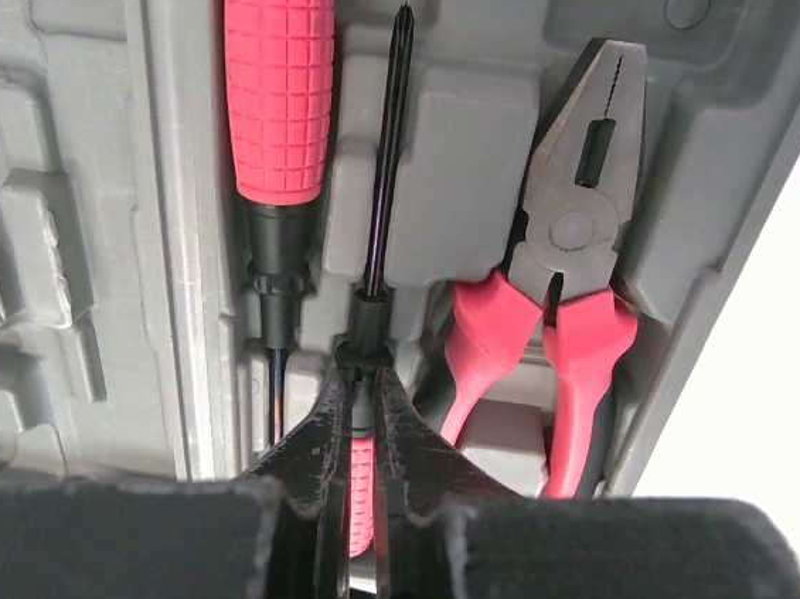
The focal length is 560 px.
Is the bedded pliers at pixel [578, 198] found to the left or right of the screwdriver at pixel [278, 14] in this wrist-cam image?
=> right
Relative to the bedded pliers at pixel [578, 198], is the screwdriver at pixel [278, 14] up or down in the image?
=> up
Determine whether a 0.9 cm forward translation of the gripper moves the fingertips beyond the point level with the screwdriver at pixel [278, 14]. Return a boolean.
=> false
